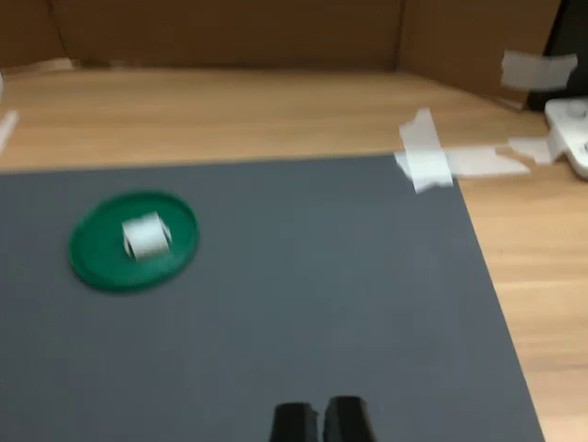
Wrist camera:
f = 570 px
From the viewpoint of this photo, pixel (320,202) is 43.1cm away.
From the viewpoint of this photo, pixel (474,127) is 49.0cm away.
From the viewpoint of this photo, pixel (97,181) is 45.0cm away.
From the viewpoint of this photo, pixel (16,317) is 36.5cm away.
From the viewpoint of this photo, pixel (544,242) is 40.4cm away.
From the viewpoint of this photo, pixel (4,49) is 53.5cm away.
